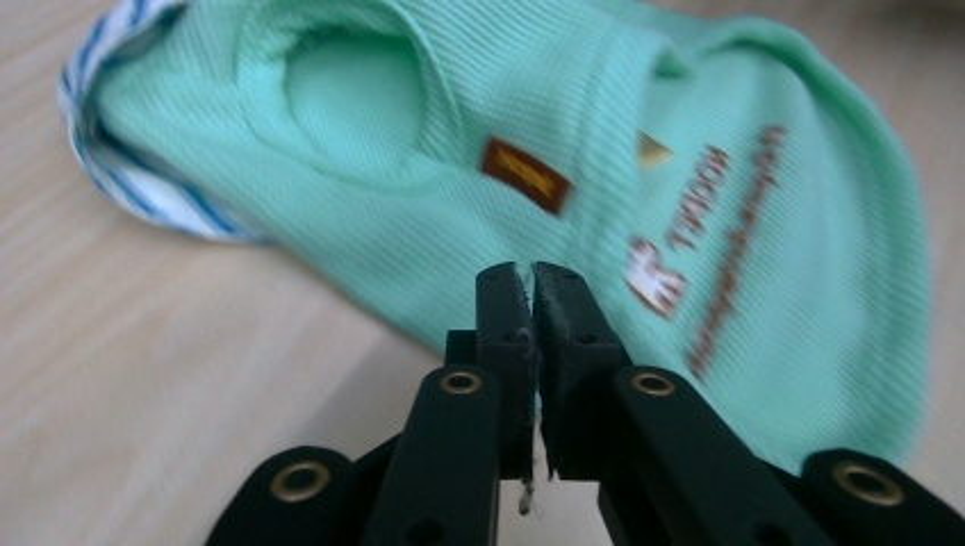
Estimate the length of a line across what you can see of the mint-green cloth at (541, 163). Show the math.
Real size: about 25.2 cm
Endpoints: (167, 35), (926, 296)
Size in the image = sqrt((926 - 167)^2 + (296 - 35)^2) = 803 px
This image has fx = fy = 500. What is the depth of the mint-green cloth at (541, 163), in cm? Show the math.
Distance from the camera = focal length * real size / size in the image = 500 * 25.2 / 803 = 15.7 cm
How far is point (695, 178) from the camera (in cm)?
17.0
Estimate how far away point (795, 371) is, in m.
0.146
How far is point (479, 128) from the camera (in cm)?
13.6
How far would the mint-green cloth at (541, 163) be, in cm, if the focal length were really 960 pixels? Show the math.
Distance from the camera = focal length * real size / size in the image = 960 * 25.2 / 803 = 30.1 cm
